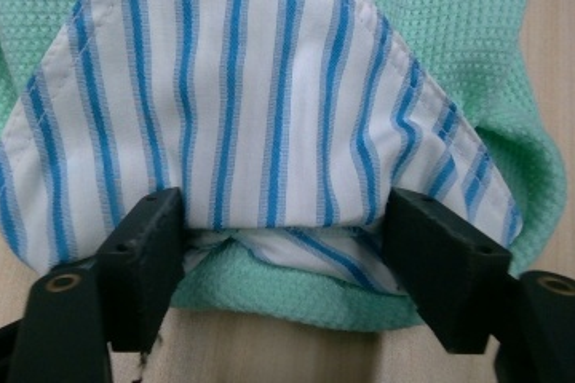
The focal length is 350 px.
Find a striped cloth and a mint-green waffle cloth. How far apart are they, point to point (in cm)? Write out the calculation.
Striped cloth: pixel (264, 104), depth ≈ 8.7 cm
Mint-green waffle cloth: pixel (459, 34), depth ≈ 9.5 cm
Difference in the image plane ≈ 5.9 cm
Depth difference = 9.5 - 8.7 = 0.8 cm
Distance = √(difference in the image plane² + depth difference²) = √(5.9² + 0.8²) = 6.0 cm
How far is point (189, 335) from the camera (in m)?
0.10
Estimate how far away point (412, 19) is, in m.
0.10
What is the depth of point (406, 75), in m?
0.09
